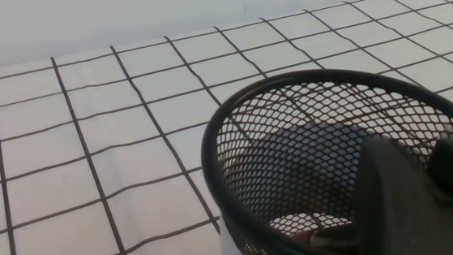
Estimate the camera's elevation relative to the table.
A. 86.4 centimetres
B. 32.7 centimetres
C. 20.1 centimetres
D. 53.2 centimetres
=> C
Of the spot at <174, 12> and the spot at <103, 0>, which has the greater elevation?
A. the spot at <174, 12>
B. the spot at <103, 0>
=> B
